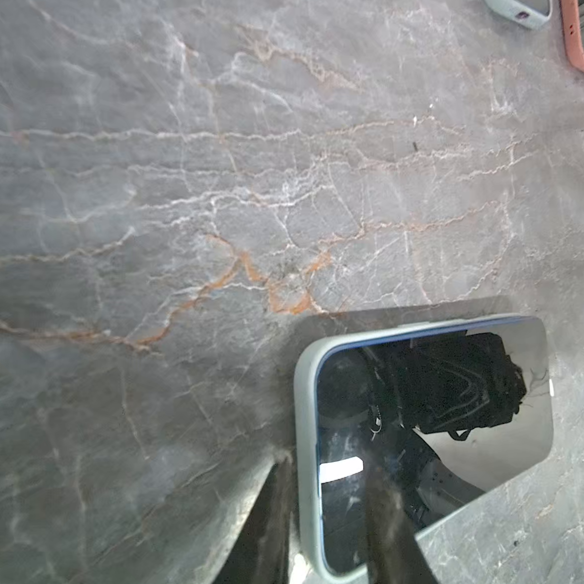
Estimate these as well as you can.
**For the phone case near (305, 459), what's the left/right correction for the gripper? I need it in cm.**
Left by 0.6 cm.

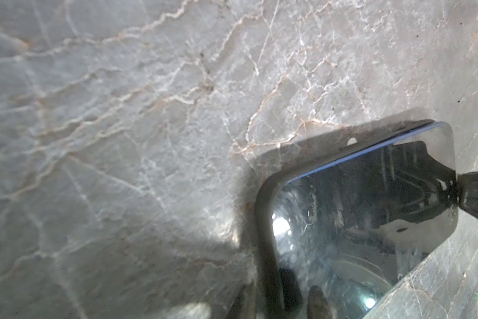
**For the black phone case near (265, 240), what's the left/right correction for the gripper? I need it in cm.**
Left by 0.3 cm.

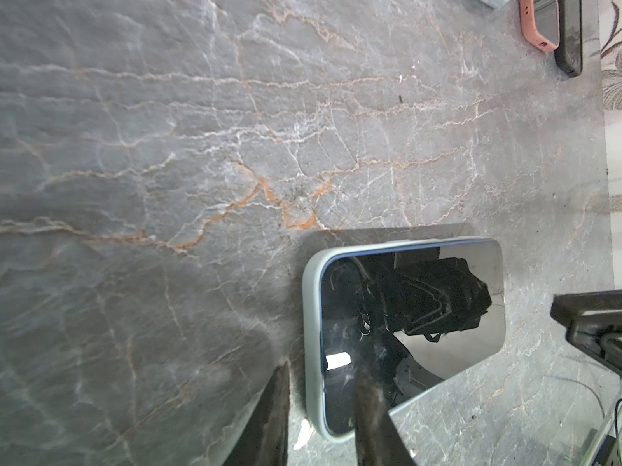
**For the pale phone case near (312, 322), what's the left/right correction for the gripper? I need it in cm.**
Left by 0.3 cm.

